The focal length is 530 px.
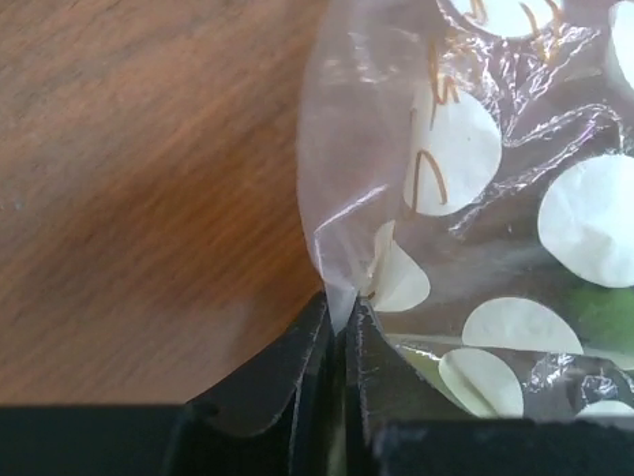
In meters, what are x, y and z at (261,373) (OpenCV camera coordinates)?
(-0.009, 0.023, 0.092)

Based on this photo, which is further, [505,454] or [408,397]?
[408,397]

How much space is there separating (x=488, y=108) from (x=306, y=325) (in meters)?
0.09

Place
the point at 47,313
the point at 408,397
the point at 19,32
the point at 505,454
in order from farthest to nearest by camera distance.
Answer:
1. the point at 47,313
2. the point at 19,32
3. the point at 408,397
4. the point at 505,454

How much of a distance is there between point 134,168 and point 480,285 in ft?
0.36

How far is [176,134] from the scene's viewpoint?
0.524 feet

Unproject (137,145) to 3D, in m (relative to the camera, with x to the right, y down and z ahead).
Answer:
(-0.052, -0.027, 0.159)

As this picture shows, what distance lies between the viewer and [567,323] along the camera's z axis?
161mm

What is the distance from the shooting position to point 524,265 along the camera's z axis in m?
0.16

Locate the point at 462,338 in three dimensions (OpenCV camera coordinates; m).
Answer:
(0.045, 0.031, 0.161)

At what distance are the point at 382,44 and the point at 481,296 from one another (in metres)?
0.08

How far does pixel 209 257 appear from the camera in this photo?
173 millimetres

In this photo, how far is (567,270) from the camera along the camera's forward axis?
0.15m

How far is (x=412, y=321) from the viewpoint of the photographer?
0.16 meters

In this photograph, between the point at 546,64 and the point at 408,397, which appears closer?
the point at 408,397

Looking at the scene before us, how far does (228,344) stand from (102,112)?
8.3 cm

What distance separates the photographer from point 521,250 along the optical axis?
0.16m

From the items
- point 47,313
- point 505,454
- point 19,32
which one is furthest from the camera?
point 47,313

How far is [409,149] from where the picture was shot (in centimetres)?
15.8

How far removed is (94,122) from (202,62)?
34mm

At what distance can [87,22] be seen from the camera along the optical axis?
0.480ft

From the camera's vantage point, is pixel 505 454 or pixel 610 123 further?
pixel 610 123

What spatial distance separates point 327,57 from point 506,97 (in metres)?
0.06
